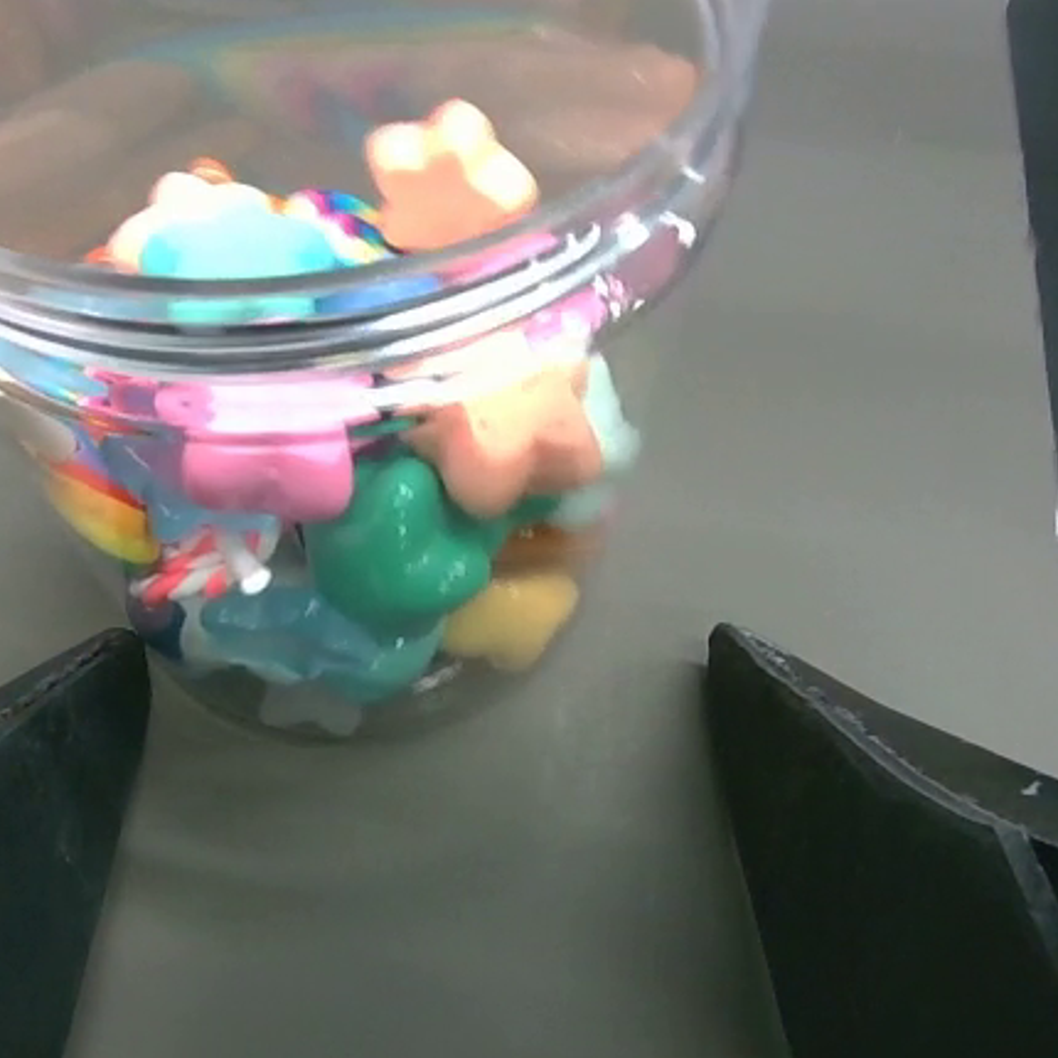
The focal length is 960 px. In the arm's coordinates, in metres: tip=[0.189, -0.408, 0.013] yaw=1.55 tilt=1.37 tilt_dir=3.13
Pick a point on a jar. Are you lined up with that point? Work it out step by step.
Jar: pixel (286, 232)
Going straight down, the gripper lands at: (422, 654)
Offset right in the image ≈ -0.014 m
Offset up in the image ≈ 0.025 m
Image right, in the arm's axes = (cos(yaw), sin(yaw)) = (cos(1.55), sin(1.55)) = (0.021, 1.000)
Image up, in the arm's axes = (-sin(yaw), cos(yaw)) = (-1.000, 0.021)
Move = offset right × image right + offset up × image up = -0.014 × (0.021, 1.000) + 0.025 × (-1.000, 0.021) = (-0.025, -0.013) m
New position = tip + move = (0.189, -0.408) + (-0.025, -0.013) = (0.164, -0.421) m
Length of the move = √((-0.025)² + (-0.013)²) = 0.028 m
Lined up (within 0.02 m)? 0.028 ≥ 0.02, so no
